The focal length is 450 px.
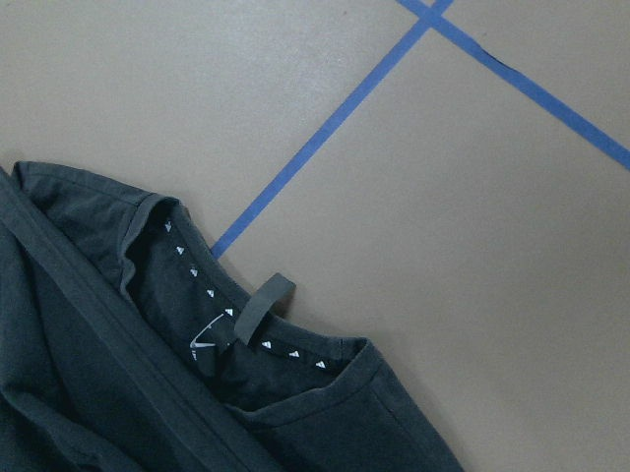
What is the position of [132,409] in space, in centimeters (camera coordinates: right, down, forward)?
(-13.2, 12.6, 32.6)

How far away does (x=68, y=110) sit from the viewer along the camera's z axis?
1.262 ft

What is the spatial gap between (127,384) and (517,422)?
0.262m

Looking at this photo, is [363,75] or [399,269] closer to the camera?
[399,269]

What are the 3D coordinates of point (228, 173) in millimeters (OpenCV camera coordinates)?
(-65, -46, 339)

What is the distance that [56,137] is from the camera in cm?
38.3

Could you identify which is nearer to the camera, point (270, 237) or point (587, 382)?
point (587, 382)

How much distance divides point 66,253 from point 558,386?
35.6cm

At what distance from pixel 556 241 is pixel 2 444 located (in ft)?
1.352

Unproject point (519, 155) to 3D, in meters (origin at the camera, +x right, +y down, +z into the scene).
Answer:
(0.130, -0.050, 0.291)

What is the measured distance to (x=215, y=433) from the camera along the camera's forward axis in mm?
301

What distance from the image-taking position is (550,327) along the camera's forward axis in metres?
0.273

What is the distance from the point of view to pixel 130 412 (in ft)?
1.070

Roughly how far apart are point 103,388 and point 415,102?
0.999ft

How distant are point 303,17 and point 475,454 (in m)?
0.324

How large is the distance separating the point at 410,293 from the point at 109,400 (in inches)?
9.07

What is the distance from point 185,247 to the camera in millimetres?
325

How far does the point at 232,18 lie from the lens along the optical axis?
0.359 m

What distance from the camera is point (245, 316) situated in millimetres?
315

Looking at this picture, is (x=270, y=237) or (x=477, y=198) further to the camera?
(x=270, y=237)

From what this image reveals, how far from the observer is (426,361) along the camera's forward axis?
28.7cm

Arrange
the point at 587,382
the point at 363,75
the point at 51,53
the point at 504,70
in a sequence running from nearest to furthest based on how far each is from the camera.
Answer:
the point at 587,382 < the point at 504,70 < the point at 363,75 < the point at 51,53

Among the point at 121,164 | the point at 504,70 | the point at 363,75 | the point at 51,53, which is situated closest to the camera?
the point at 504,70
